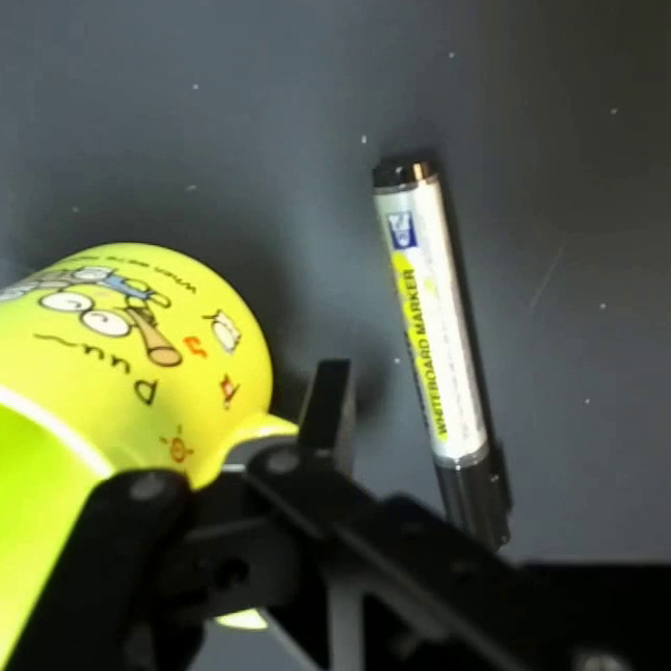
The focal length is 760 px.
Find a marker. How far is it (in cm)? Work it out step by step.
Pixel: (433, 328)
Edges: (410, 360), (476, 345)
Size in pixels = sqrt((476 - 410)^2 + (360 - 345)^2) = 68 px
True size: about 2.0 cm
Depth = focal length * true size / size in pixels = 760 * 2.0 / 68 = 22.4 cm
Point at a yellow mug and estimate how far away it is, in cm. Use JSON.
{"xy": [94, 391], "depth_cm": 16.7}
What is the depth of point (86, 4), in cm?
21.1
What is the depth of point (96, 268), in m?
0.21
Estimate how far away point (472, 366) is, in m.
0.23
